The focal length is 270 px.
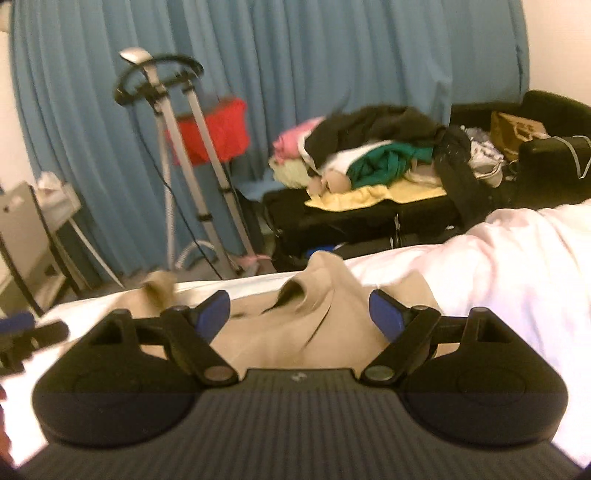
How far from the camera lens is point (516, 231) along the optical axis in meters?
0.308

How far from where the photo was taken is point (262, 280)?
37.0 cm

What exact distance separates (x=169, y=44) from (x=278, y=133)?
684 millimetres

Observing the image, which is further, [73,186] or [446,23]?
[73,186]

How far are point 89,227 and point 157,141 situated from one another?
0.759 m

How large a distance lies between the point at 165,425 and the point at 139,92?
77.3cm

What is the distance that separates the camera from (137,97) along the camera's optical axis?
1.863 feet

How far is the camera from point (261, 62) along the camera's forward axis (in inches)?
40.55

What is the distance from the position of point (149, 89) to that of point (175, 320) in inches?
29.78

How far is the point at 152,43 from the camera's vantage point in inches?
36.00

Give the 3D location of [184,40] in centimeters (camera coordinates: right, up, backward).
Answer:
(-51.3, 83.8, -92.4)

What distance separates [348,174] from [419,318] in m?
0.802

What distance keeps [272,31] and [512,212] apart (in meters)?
1.122

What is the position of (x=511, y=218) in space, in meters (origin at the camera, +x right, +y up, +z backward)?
(0.337, 0.017, -0.343)

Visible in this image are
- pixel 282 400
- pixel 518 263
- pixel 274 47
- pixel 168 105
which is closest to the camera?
pixel 282 400

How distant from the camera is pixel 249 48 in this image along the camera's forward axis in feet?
3.206

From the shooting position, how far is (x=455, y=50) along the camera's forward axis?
0.966 m

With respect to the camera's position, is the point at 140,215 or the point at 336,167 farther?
the point at 140,215

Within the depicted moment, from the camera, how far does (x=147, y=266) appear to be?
1503mm

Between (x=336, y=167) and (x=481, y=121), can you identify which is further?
(x=481, y=121)

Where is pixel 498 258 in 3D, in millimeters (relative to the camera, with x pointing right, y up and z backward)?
(252, -37, -280)

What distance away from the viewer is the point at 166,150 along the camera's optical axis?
79.2 centimetres

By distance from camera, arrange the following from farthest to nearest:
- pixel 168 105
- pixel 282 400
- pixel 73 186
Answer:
pixel 73 186, pixel 168 105, pixel 282 400
